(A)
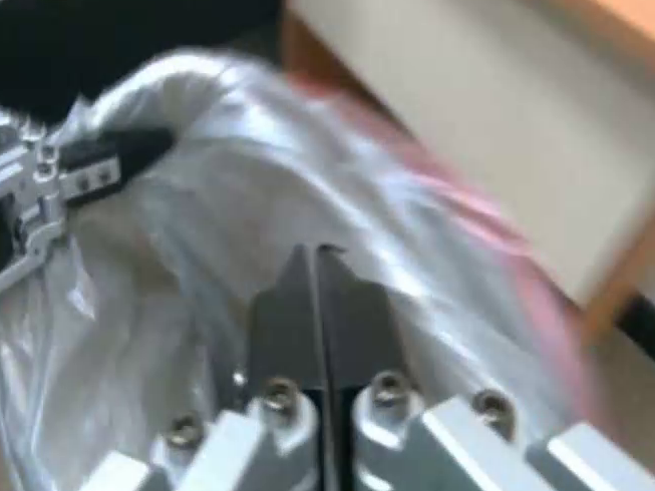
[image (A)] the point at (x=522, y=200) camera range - 0.398 metres
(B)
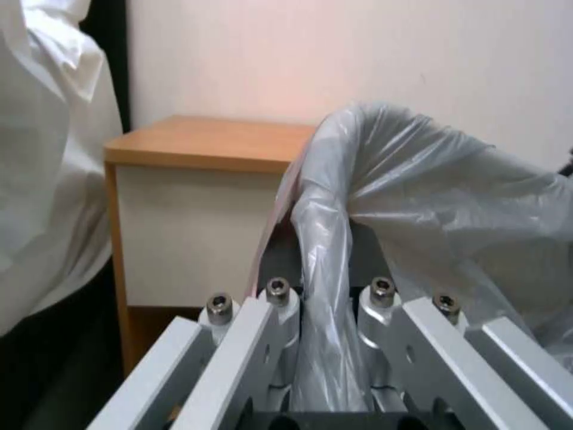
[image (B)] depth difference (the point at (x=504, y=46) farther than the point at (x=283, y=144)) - 0.248 metres
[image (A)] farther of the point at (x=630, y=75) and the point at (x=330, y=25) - the point at (x=330, y=25)
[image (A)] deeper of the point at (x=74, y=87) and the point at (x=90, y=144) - the point at (x=74, y=87)
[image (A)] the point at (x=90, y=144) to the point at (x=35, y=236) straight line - 0.040 metres
